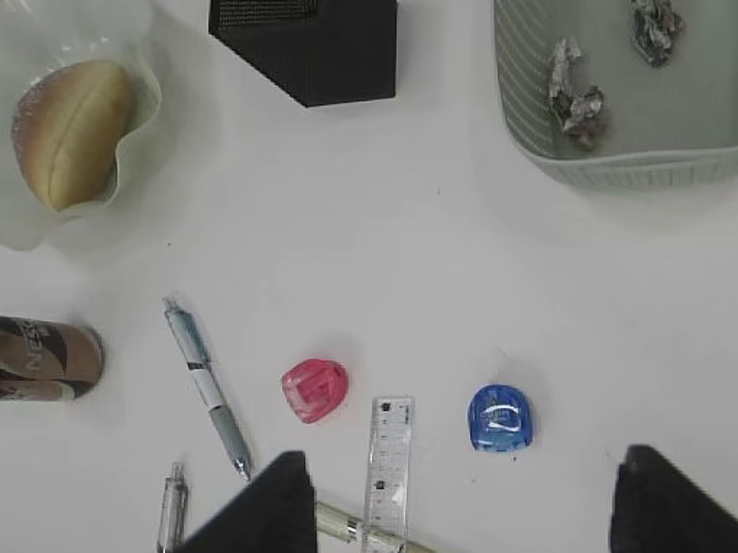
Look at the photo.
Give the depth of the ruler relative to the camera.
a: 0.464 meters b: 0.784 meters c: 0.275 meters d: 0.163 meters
a

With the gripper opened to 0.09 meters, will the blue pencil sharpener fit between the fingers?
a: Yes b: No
a

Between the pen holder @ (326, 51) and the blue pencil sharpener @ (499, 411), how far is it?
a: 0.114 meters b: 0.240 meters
b

